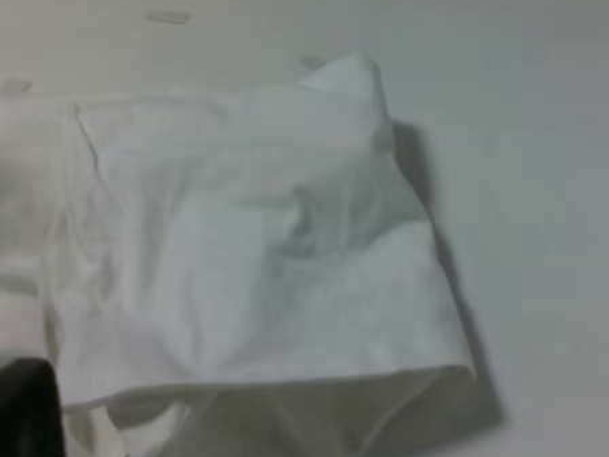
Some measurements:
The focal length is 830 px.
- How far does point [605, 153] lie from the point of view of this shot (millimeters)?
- Approx. 502 millimeters.
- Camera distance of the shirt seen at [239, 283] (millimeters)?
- Approx. 408 millimeters.
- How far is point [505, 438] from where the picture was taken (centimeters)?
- Approx. 39 centimeters.
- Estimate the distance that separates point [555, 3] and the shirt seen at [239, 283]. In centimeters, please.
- Approx. 34 centimeters.
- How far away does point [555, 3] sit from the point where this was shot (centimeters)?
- Approx. 59 centimeters.
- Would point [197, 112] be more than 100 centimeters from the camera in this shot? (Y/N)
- N.
